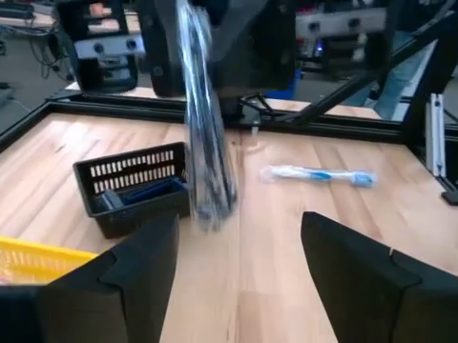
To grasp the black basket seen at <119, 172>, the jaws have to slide left.
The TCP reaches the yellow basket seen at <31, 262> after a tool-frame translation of 17.9 cm left, 11.6 cm down and 13.9 cm forward.
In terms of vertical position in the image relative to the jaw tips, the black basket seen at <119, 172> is further up.
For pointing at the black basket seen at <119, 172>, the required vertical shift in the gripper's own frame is down.
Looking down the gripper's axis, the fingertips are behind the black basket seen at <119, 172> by 29.9 cm.
